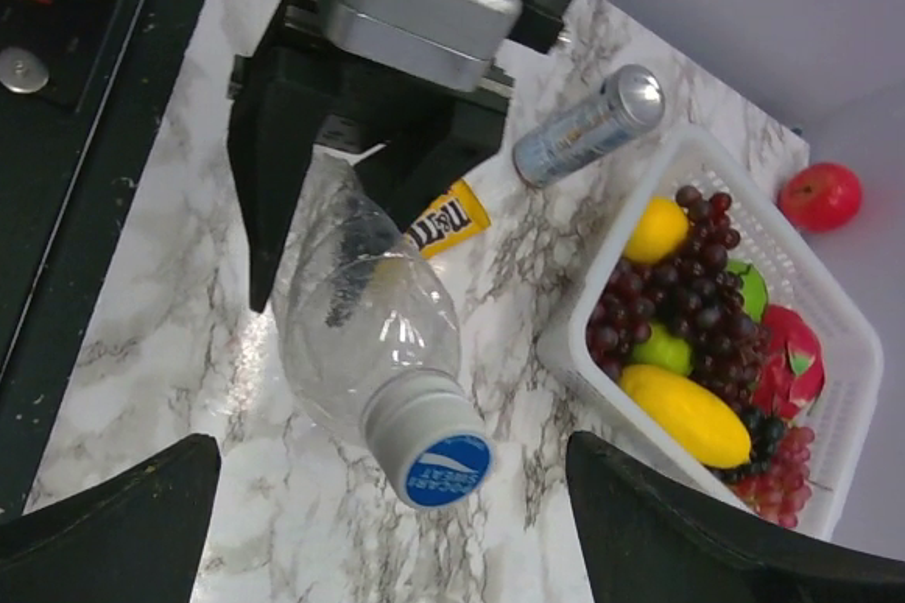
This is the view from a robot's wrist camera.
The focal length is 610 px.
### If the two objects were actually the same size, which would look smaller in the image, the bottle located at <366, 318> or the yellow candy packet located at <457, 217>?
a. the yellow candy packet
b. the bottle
a.

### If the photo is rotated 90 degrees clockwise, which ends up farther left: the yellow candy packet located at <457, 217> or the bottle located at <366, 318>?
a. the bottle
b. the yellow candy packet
a.

